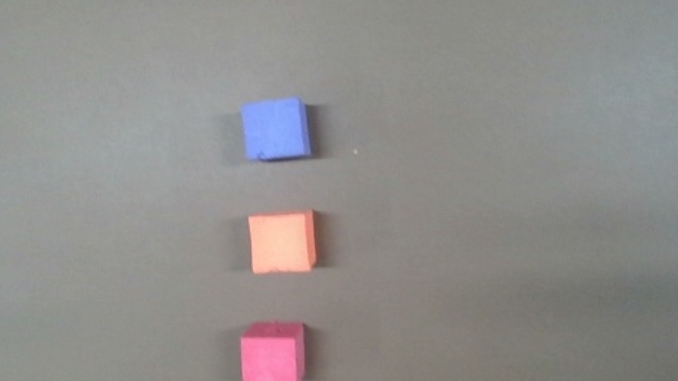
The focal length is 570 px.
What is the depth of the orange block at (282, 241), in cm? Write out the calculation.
Physical span ≈ 6.5 cm
Edges: (251, 243), (313, 240)
Span in the image = √((313 - 251)² + (243 - 240)²) = 62 px
Depth = focal length × physical span / span in the image = 570 × 6.5 / 62 = 59.8 cm
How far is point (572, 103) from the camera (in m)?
0.609
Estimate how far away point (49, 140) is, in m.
0.684
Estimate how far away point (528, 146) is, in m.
0.618
